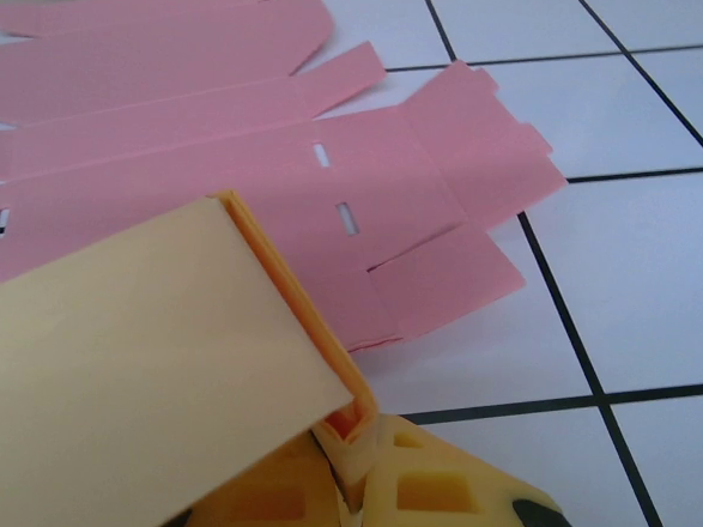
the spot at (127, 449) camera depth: 46 millimetres
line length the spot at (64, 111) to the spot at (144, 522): 267 millimetres
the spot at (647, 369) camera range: 159 millimetres
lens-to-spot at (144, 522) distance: 44 millimetres
